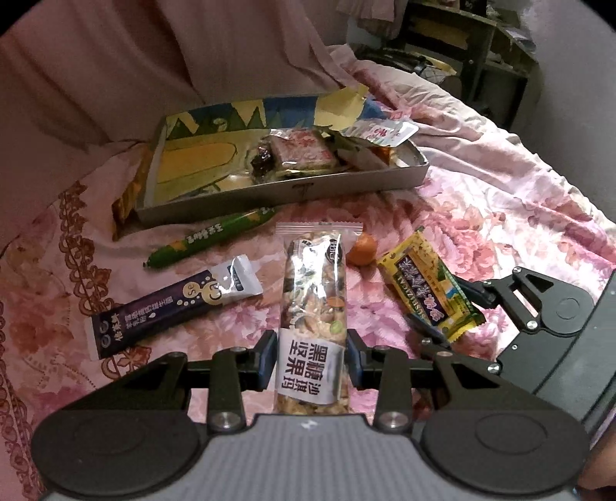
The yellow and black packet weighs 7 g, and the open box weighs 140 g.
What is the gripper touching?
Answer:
It is gripping a clear packet with a white label.
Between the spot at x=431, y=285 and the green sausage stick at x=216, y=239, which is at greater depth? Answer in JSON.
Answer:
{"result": "green sausage stick"}
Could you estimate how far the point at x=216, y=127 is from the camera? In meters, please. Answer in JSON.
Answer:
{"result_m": 0.411}
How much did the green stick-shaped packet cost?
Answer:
I can't tell its price from the photo.
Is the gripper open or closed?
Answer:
Closed around an object
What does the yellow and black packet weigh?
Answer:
The yellow and black packet weighs 7 g.
